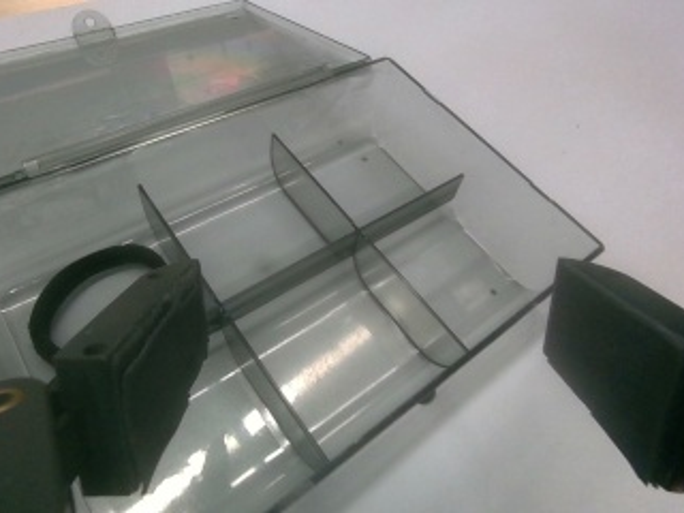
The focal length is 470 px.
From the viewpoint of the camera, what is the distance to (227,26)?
270 millimetres

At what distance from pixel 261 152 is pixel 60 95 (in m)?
0.10

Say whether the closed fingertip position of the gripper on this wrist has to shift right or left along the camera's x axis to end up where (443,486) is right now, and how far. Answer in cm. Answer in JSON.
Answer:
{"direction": "right", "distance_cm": 2.7}

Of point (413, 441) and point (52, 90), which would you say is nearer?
point (413, 441)

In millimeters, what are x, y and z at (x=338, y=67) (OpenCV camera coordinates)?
(-2, -83, 204)

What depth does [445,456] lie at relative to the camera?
0.528 ft

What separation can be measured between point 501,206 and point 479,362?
65mm

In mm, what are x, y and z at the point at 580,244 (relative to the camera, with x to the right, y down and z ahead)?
(88, -4, 173)

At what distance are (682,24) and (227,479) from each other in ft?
1.55

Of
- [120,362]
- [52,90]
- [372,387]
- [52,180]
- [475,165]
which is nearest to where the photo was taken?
[120,362]

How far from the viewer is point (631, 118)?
294 mm

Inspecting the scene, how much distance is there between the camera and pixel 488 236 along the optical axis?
8.18 inches

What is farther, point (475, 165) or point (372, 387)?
point (475, 165)

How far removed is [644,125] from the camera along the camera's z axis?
29.3 cm

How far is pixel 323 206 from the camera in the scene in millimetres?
186

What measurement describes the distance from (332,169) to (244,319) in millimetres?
89

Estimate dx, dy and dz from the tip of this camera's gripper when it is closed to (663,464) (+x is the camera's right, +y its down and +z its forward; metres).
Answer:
(0.041, 0.024, -0.044)

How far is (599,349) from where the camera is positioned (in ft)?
0.28

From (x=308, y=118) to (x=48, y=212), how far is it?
0.11 metres

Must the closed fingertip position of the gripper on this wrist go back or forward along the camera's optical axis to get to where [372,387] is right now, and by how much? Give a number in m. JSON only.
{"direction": "forward", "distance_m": 0.055}

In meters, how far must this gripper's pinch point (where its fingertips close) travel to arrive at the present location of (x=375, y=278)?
0.07

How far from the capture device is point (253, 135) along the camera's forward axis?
7.56 inches

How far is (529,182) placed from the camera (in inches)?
7.06

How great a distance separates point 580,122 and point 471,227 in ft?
0.42

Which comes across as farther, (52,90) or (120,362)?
(52,90)

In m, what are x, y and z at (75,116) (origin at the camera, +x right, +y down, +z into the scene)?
(-0.124, -0.065, 0.211)

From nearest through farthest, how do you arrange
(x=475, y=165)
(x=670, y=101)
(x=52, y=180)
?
(x=52, y=180) → (x=475, y=165) → (x=670, y=101)
